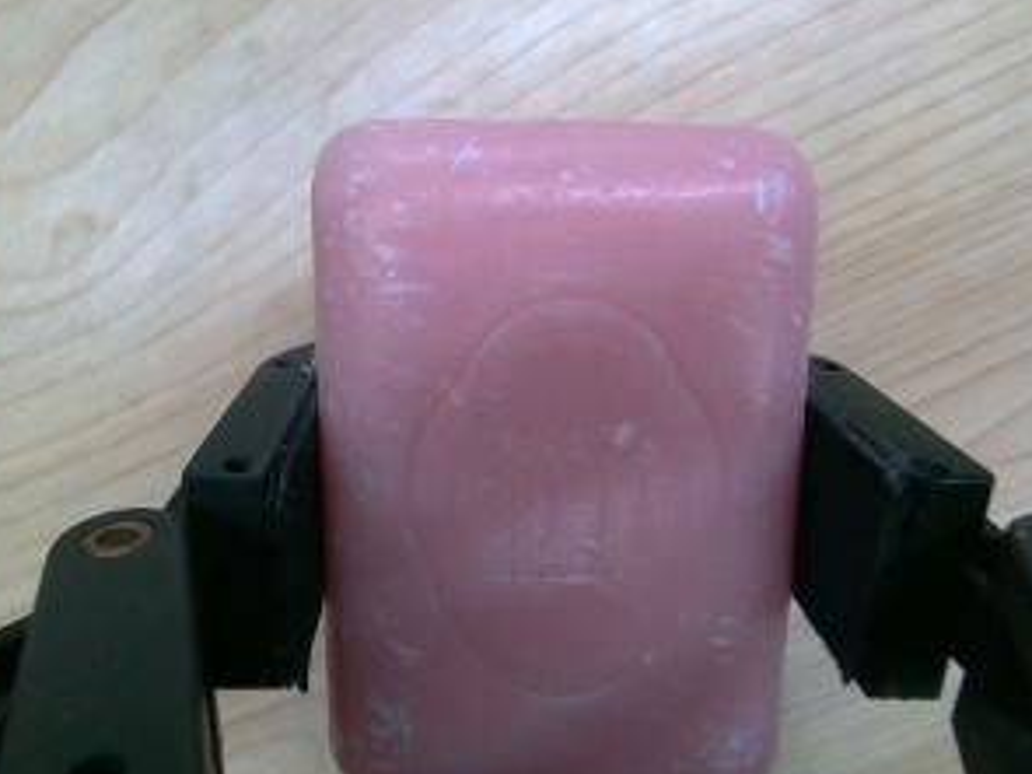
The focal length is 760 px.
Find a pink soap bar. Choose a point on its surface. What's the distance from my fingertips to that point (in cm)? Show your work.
Where the fingertips would meet: pixel (537, 432), depth ≈ 11.2 cm
Pink soap bar: pixel (564, 264), depth ≈ 7.7 cm
Ahead = object depth - fingertip depth = 7.7 - 11.2 = -3.5 cm
Right of the fingertips ≈ -0.1 cm
Down from the fingertips ≈ -1.9 cm
Total distance = √(ahead² + right² + down²) = √((-3.5)² + (-0.1)² + (-1.9)²) = 4.0 cm
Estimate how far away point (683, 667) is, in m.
0.085
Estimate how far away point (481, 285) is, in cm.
7.7
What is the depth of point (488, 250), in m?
0.077
